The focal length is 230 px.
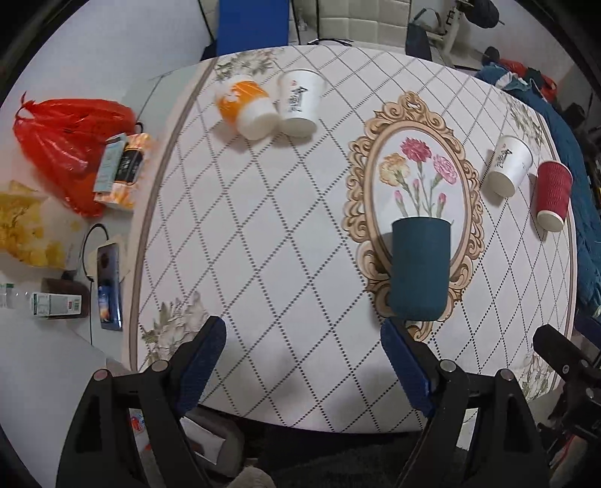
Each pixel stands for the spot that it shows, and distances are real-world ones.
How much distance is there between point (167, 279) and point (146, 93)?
50.3 centimetres

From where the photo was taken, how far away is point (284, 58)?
1.085 feet

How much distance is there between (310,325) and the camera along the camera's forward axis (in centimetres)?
26.3

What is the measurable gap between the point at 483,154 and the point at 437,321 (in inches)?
10.99

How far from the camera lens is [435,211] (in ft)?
0.87

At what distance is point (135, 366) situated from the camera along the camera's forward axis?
27.8 cm

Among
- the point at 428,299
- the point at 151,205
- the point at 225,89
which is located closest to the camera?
the point at 428,299

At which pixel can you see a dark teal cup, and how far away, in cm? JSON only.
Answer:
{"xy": [420, 270], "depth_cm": 19.8}

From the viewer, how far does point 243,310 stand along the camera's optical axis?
27.4 cm

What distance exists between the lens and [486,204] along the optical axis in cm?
25.6

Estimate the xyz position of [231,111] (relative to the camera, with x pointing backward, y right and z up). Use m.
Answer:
(-0.256, -0.094, 0.191)

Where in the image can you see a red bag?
(67, 142)

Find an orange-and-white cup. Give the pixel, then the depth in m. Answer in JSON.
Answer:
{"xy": [246, 109], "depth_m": 0.252}

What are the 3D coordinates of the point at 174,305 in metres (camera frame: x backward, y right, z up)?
(-0.287, -0.180, -0.073)

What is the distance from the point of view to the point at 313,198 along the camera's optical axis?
0.932 feet

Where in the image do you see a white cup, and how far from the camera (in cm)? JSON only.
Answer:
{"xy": [300, 103], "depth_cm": 24.9}

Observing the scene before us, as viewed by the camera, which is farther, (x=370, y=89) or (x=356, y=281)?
(x=370, y=89)

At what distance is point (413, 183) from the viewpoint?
0.27 metres

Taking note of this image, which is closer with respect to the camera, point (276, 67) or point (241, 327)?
point (241, 327)

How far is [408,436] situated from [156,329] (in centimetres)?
40.1

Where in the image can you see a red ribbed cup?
(552,195)

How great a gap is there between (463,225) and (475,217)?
0.03 meters

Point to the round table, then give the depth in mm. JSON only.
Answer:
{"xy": [262, 225], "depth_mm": 286}
